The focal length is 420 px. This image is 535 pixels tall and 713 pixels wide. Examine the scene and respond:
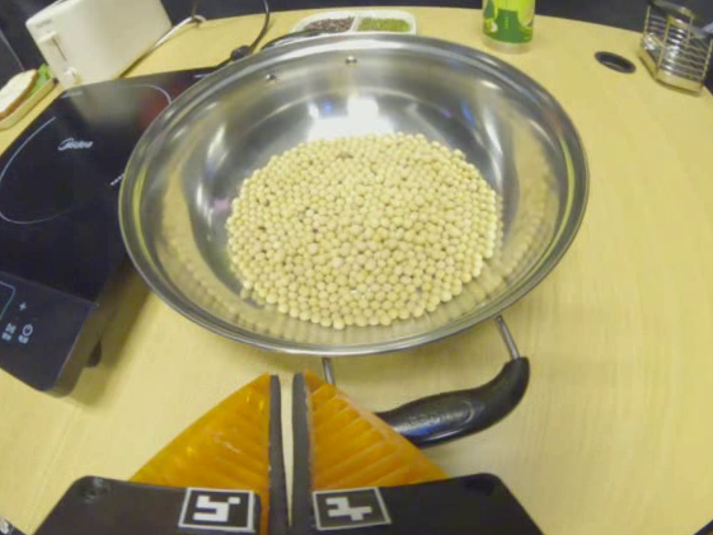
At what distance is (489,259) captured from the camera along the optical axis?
0.25 metres

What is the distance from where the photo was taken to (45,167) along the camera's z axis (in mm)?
284

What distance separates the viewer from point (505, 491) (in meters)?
0.07

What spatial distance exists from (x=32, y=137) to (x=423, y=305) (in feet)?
1.42

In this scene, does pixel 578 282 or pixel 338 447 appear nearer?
pixel 338 447

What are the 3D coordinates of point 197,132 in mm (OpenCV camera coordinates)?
(-118, -115, 275)

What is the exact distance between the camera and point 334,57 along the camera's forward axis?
28.6cm

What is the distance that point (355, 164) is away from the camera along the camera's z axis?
299 mm

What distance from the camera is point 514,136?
10.22 inches

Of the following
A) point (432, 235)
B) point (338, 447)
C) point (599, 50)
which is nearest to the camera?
point (338, 447)

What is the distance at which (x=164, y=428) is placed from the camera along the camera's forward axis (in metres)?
0.22

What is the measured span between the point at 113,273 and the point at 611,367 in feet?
1.04

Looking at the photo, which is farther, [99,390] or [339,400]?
[99,390]

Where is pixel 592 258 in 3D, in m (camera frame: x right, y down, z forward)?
(0.169, -0.002, 0.256)

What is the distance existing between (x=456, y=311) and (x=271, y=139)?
208mm

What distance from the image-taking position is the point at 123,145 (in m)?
0.29

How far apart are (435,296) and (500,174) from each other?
11.1cm

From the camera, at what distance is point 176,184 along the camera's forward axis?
0.26m

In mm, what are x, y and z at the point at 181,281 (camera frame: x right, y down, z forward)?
(-96, 11, 212)

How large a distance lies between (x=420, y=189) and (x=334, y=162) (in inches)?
2.79

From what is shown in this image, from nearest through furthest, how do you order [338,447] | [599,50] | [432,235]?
[338,447] < [432,235] < [599,50]

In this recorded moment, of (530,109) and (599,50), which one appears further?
(599,50)

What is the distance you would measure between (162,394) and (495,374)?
0.20m
